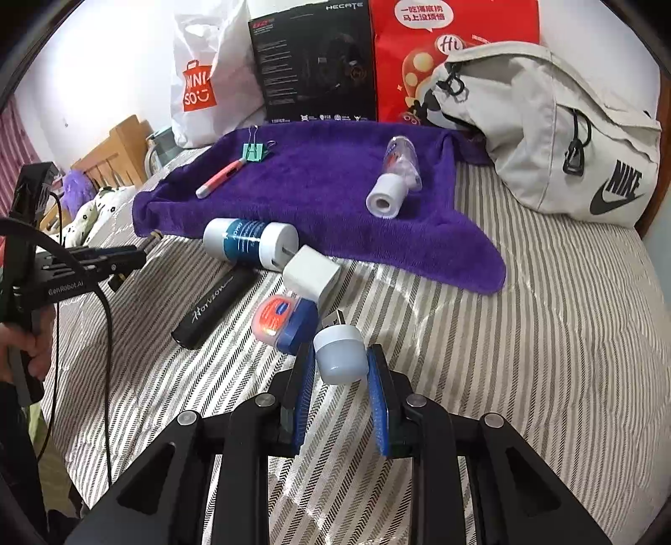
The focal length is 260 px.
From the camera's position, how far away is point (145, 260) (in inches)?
7.70

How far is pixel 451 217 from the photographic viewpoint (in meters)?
0.15

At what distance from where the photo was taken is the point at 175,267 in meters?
0.22

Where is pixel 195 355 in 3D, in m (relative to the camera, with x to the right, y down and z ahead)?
(-0.104, 0.050, 0.158)

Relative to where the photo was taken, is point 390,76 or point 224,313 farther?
point 390,76

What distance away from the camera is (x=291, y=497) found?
0.331 ft

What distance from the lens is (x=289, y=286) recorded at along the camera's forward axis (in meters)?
0.16

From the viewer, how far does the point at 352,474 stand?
10.7 cm

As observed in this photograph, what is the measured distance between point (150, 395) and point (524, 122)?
0.39 m

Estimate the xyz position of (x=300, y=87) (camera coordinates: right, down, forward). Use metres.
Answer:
(-0.068, -0.329, 0.332)

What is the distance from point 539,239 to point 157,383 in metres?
0.35

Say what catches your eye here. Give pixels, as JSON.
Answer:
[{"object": "white wall", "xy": [105, 50]}]

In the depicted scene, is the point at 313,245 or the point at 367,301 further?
the point at 313,245

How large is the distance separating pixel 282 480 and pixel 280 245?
0.15m

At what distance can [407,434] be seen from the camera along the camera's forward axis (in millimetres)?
68

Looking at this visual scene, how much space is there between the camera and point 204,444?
61 millimetres

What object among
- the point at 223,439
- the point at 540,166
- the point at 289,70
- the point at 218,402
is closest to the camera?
the point at 223,439

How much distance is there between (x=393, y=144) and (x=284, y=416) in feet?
0.85
